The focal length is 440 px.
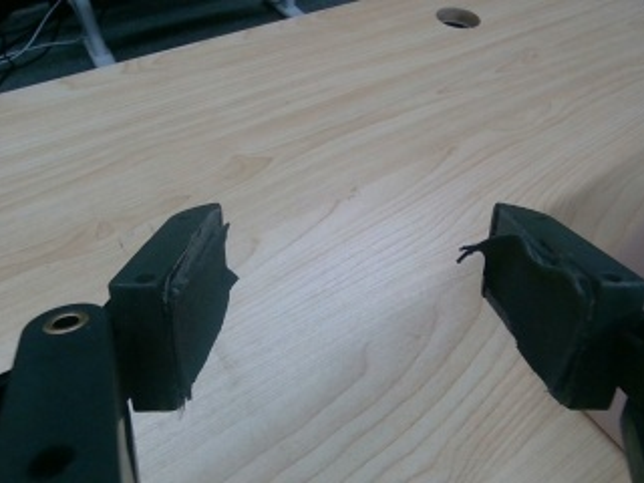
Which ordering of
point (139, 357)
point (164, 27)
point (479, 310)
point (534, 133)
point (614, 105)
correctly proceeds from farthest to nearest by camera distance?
point (164, 27), point (614, 105), point (534, 133), point (479, 310), point (139, 357)

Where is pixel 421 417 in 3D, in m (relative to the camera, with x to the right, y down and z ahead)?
(0.050, 0.088, 0.218)

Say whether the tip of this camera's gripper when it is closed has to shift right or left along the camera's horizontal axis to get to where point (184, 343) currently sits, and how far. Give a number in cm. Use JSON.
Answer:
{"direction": "left", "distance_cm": 3.6}

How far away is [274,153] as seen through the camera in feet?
1.091

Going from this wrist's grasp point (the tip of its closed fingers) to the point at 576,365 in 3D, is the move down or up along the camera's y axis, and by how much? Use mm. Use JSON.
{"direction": "down", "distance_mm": 19}

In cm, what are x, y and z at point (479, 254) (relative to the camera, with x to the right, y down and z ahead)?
(10.2, 0.8, 28.0)

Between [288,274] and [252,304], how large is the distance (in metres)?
0.029

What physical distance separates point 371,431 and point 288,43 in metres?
0.368

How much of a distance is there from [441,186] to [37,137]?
1.006ft

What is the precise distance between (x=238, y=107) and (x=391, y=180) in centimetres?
14.4

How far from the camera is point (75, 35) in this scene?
162.0cm

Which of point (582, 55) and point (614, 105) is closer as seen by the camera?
point (614, 105)

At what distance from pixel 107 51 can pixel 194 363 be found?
1.754m

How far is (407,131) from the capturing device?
356 mm

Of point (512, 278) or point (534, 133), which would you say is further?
point (534, 133)

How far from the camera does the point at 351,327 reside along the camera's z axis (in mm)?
247

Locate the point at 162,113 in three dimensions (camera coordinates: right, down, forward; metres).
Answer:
(-0.130, -0.104, 0.356)

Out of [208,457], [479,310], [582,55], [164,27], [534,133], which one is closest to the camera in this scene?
[208,457]

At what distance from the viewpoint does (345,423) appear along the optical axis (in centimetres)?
21.5

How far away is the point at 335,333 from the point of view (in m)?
0.244

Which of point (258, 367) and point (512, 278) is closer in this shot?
point (512, 278)

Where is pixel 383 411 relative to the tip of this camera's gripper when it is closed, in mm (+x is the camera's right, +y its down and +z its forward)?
(20, 84, 108)

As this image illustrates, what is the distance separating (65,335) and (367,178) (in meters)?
0.271

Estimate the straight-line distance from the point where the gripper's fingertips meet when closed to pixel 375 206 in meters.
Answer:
0.197

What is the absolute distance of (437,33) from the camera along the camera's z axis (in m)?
0.461

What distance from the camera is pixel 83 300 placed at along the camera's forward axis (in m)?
0.250

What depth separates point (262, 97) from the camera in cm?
37.5
